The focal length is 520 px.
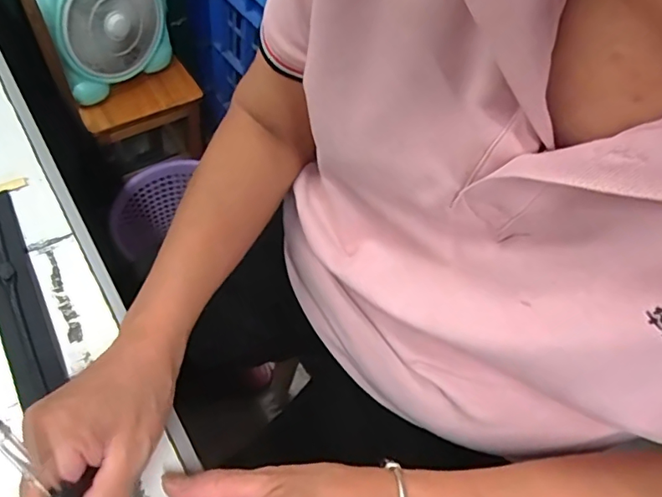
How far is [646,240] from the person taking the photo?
21.9cm

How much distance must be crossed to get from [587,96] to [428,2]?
74mm

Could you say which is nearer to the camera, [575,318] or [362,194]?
[575,318]

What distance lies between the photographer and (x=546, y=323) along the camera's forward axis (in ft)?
0.85

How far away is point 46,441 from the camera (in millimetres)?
242

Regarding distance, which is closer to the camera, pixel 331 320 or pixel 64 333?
pixel 64 333

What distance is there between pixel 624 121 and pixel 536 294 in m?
0.09

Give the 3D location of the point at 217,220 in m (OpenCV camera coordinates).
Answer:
(-0.081, -0.020, 0.357)

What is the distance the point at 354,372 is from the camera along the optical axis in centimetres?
44.5

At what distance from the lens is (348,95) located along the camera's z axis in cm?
27.4

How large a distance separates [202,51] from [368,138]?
101.9cm

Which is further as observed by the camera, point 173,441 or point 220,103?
point 220,103

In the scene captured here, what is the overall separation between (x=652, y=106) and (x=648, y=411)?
136mm

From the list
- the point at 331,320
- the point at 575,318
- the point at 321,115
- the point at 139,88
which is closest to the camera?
the point at 575,318

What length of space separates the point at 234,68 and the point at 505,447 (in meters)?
0.89

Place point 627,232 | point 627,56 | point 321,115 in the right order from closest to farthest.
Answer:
point 627,56 < point 627,232 < point 321,115

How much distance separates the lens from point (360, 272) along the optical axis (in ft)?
1.13

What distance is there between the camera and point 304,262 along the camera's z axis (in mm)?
440

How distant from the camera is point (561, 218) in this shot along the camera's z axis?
244 mm

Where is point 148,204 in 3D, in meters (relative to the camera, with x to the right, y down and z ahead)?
(-0.372, -0.088, 1.002)

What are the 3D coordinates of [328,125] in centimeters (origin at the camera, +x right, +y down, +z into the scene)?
(-0.3, -7.0, 29.6)

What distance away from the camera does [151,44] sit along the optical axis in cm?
89.4

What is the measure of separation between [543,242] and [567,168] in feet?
0.18
